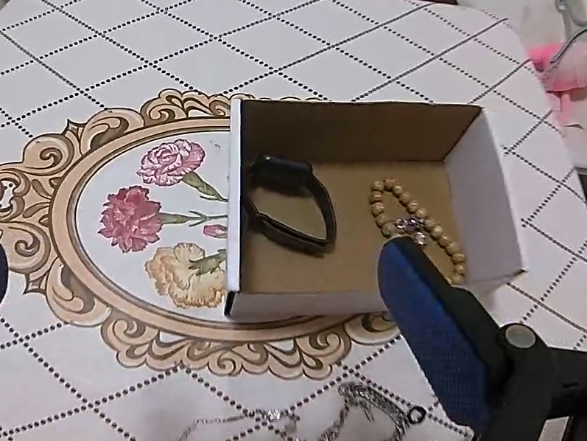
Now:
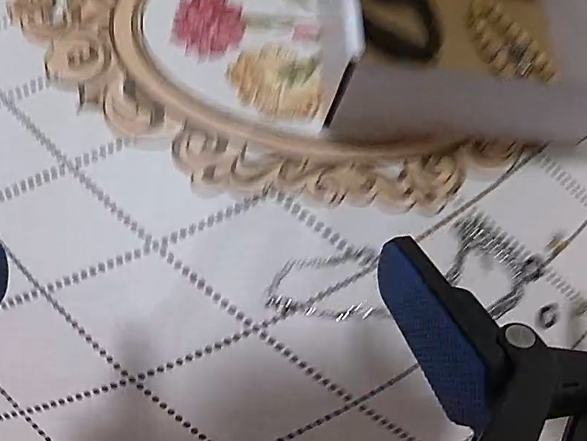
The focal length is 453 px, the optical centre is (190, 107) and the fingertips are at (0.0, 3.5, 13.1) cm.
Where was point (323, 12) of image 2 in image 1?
[229, 212]
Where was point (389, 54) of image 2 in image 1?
[286, 249]
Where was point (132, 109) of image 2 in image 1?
[69, 293]
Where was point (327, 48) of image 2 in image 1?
[230, 248]
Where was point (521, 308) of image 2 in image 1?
out of view
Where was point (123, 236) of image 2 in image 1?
[65, 396]
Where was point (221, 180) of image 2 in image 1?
[140, 356]
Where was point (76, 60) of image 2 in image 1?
[21, 247]
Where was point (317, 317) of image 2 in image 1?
out of view
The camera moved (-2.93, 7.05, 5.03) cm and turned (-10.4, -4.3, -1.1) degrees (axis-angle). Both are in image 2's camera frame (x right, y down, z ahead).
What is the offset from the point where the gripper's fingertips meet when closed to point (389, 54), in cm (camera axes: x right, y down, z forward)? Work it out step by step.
Same point in image 1: (286, 249)
Lens distortion: too large to triangulate
Depth ≈ 24.5 cm
Right of the camera ≈ 11.7 cm
Down from the camera ≈ -3.1 cm
From the fingertips = (right, down, depth) - fingertips = (11.7, -3.1, 24.5) - (0.0, 3.5, 13.1) = (11.7, -6.6, 11.4) cm
Would the fingertips close on that exact spot? no
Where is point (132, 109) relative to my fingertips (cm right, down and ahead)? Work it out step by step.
Same point in image 1: (69, 293)
Lens distortion: too large to triangulate
Depth ≈ 24.6 cm
Right of the camera = (x - centre x) · depth / focal length = (132 - 190) · 24.6 / 453 = -3.1 cm
Down from the camera = (y - centre y) · depth / focal length = (109 - 107) · 24.6 / 453 = 0.1 cm
From the fingertips = (right, down, depth) - fingertips = (-3.1, 0.1, 24.6) - (0.0, 3.5, 13.1) = (-3.1, -3.4, 11.5) cm
Would the fingertips close on that exact spot? no
